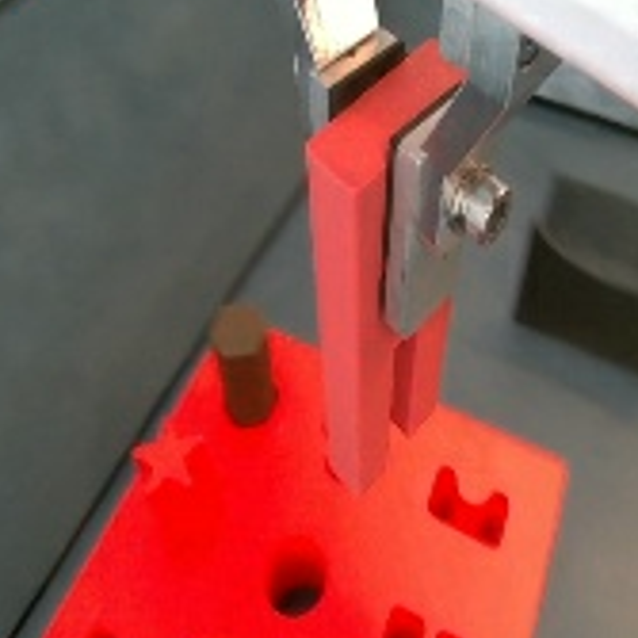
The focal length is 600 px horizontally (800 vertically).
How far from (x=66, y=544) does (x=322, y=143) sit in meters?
0.334

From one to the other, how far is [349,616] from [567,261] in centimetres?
24.3

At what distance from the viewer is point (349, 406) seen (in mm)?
162

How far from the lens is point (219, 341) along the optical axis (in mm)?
337

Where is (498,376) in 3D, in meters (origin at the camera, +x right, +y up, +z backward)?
(0.134, -0.032, -0.440)

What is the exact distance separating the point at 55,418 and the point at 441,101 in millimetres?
334

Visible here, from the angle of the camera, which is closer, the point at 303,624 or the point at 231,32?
the point at 303,624

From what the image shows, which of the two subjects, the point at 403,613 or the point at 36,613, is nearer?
the point at 403,613

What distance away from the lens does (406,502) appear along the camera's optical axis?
0.334 m

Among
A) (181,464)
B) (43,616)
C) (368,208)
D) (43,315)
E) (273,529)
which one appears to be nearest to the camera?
(368,208)

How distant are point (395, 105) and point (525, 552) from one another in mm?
244

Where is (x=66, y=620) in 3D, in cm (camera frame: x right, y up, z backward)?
(-13.3, -11.9, -31.0)

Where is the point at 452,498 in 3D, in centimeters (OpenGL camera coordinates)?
(7.9, -8.0, -34.8)

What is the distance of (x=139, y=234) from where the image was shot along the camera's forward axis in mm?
447

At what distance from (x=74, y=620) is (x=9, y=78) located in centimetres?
26.5

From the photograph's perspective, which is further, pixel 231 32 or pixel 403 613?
pixel 231 32

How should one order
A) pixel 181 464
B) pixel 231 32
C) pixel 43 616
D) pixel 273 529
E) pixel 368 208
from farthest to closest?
pixel 231 32, pixel 43 616, pixel 273 529, pixel 181 464, pixel 368 208

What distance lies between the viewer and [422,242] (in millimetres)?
127

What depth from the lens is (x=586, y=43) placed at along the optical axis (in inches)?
2.88

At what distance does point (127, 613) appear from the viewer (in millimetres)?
310

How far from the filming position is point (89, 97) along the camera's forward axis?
0.439 m

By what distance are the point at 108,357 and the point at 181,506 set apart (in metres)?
0.149

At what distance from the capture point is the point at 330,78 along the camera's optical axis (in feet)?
0.426
